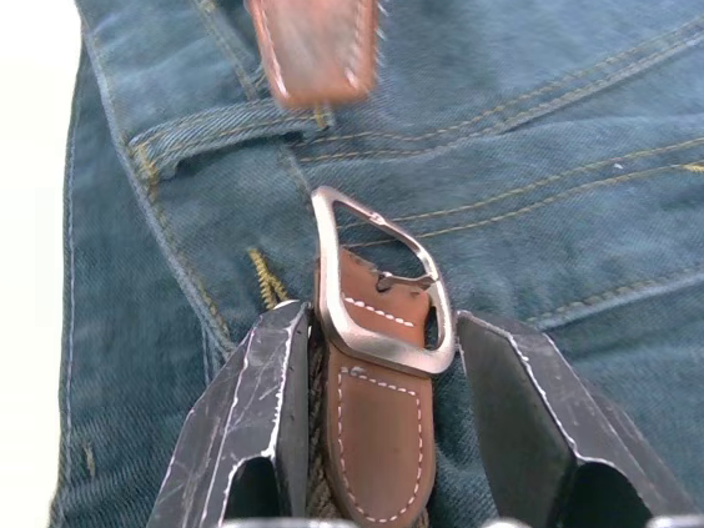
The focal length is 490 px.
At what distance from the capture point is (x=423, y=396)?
0.097m

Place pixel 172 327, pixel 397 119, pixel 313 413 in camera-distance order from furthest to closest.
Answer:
pixel 397 119
pixel 172 327
pixel 313 413

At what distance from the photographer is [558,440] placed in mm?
62

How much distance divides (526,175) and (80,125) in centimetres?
14.3

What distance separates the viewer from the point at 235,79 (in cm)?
14.7

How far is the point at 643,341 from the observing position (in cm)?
11.7

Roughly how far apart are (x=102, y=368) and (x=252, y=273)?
46 mm

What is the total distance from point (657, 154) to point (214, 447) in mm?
143

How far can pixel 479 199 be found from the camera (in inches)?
5.40

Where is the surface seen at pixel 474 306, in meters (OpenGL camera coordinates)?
(0.031, -0.011, -0.123)

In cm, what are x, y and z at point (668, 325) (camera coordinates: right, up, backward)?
(7.7, -1.5, -11.8)

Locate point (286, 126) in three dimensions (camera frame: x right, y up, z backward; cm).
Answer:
(-1.8, 3.8, -13.8)

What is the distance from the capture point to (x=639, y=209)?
0.133 metres

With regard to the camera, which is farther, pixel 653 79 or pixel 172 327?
pixel 653 79

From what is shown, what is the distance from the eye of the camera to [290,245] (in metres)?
0.123

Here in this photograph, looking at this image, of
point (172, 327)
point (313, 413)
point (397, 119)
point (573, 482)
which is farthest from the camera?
point (397, 119)

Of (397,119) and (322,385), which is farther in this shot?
(397,119)

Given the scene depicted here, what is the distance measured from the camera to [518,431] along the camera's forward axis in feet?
0.239

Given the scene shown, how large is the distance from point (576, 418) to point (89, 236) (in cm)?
13.5

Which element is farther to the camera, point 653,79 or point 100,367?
point 653,79

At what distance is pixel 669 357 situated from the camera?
0.115 metres

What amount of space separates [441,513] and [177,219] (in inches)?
3.82

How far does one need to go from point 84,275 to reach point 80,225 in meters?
0.018
